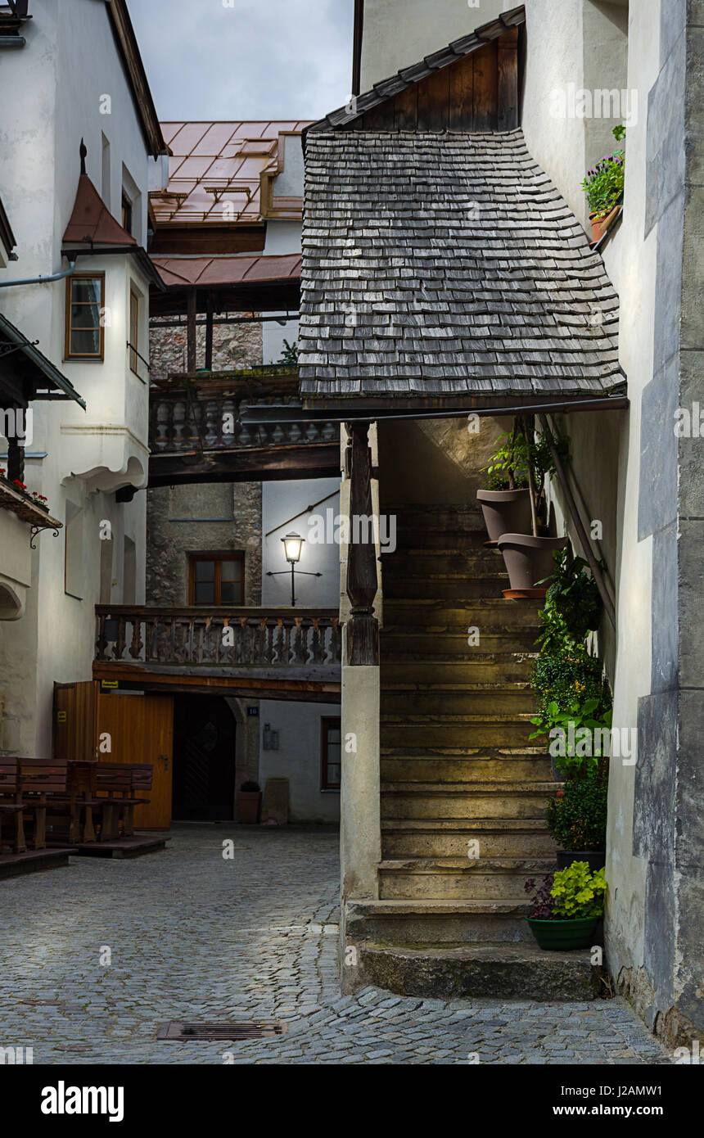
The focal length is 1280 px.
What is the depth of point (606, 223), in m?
8.242
